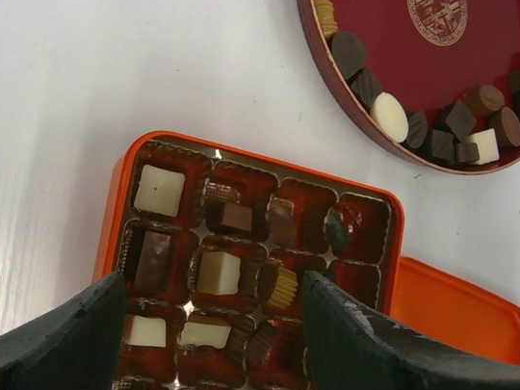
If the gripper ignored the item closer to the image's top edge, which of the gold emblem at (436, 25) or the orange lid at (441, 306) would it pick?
The orange lid.
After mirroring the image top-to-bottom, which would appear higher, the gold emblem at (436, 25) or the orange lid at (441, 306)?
The orange lid.
